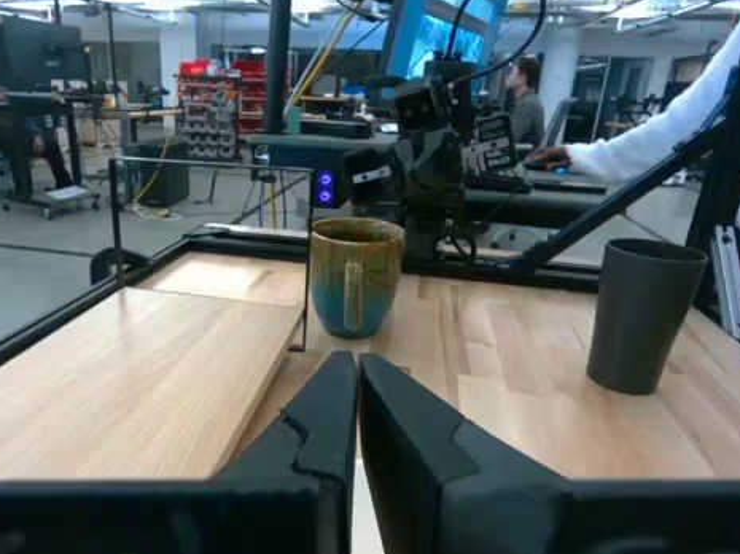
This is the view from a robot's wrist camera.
[request] If I want a cropped picture showing the black cup at [653, 269] without the brown glazed mug at [357, 245], should I cut from the right or left side?
[reply] left
[request] If my eyes are on the black cup at [653, 269] and I'm where the camera is, should I glance right or left to spot the brown glazed mug at [357, 245]?
[reply] left
